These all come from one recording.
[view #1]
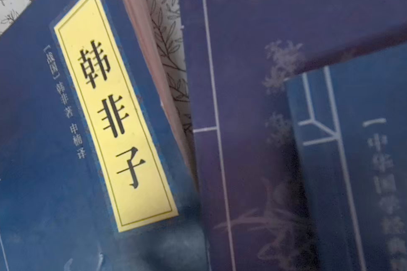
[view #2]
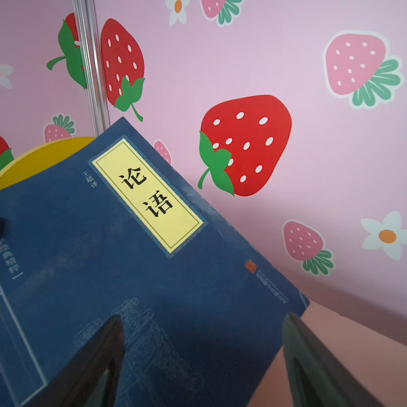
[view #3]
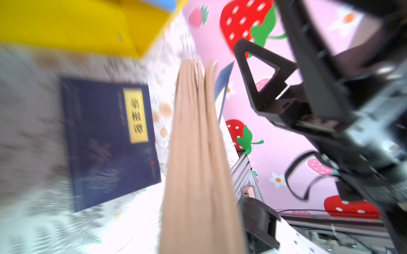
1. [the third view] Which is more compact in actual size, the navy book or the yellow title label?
yellow title label
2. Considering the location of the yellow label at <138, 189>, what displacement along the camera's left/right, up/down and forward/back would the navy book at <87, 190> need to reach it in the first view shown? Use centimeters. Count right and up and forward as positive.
(2.4, 0.2, -1.1)
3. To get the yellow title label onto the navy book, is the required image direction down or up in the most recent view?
down
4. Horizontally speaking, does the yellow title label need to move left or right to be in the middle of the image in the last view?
right
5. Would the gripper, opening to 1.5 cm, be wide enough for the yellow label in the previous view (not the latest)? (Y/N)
N
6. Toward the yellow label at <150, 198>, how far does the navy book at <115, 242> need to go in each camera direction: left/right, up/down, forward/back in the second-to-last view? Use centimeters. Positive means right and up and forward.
(1.8, 2.5, 1.9)
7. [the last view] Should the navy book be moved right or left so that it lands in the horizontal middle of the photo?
right
